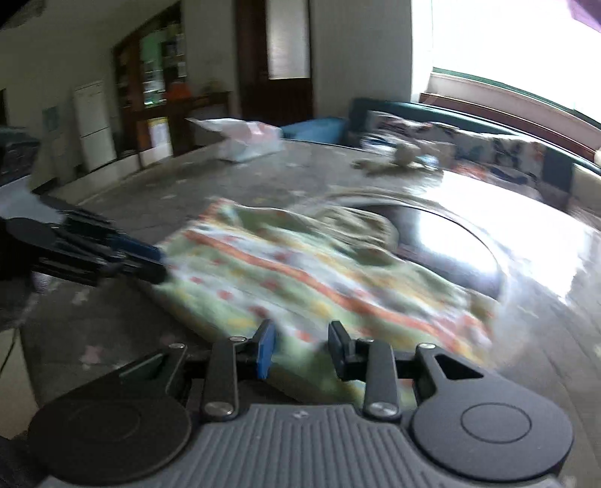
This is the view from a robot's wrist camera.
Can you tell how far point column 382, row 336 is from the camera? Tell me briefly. Point column 382, row 336 is at a depth of 6.8 in.
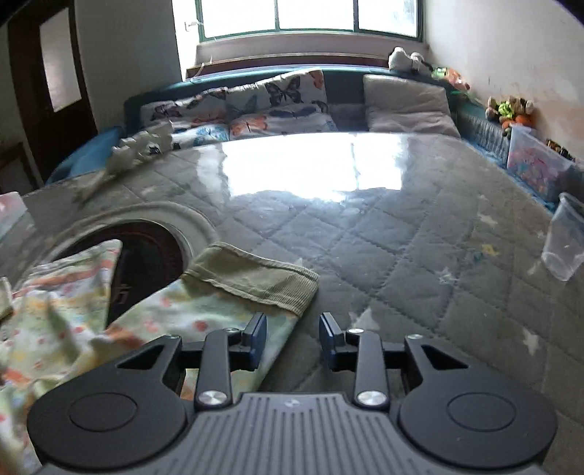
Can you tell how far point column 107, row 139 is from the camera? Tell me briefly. Point column 107, row 139 is at a depth of 48.8 in.
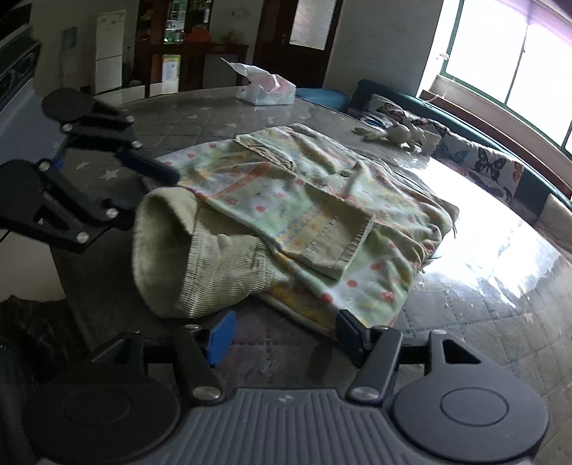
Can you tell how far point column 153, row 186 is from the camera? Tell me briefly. Point column 153, row 186 is at a depth of 9.9 in.
